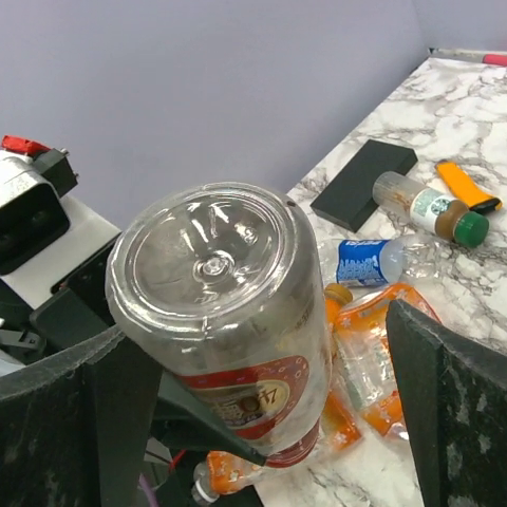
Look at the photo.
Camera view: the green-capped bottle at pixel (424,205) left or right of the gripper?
Right.
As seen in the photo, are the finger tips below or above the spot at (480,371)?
Above.
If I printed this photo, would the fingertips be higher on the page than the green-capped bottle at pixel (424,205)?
No.
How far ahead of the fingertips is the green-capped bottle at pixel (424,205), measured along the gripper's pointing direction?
31 centimeters.
